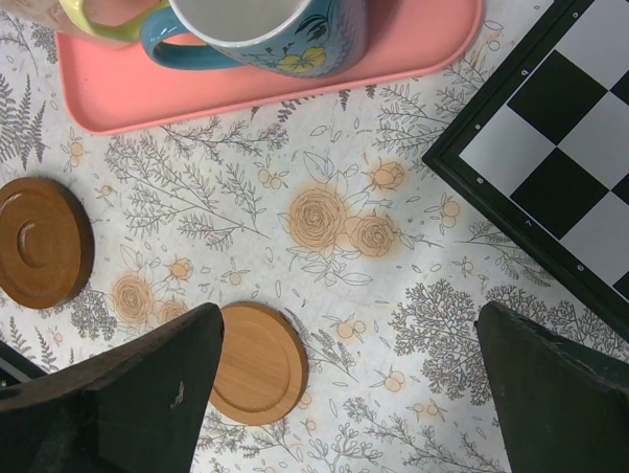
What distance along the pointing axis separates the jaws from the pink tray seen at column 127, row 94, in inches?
~9.0in
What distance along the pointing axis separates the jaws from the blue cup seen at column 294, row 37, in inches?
~4.5in
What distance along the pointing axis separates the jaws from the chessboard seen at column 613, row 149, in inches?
~4.2in
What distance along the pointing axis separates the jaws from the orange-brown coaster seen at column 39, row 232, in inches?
~6.7in
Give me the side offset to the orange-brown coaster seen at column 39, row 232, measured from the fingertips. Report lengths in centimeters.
25.9cm to the left
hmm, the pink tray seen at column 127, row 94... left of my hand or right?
left
